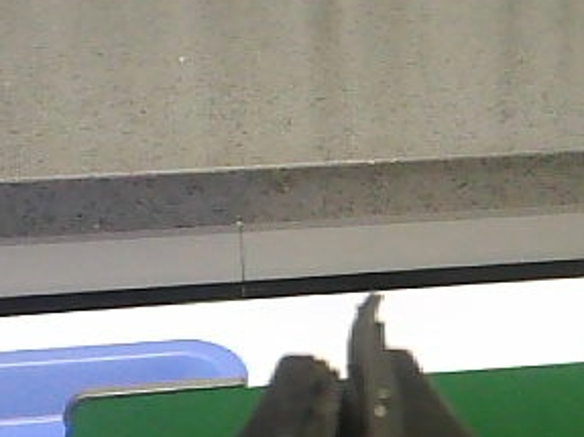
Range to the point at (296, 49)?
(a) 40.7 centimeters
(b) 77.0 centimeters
b
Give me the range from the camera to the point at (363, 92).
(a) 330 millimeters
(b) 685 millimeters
b
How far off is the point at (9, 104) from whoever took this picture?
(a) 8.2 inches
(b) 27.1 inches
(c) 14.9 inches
b
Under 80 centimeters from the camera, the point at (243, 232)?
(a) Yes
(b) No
a
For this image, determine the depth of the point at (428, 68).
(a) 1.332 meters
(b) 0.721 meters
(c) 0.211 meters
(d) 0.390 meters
b
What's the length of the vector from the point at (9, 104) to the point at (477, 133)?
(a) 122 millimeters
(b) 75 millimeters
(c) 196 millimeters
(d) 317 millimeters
d
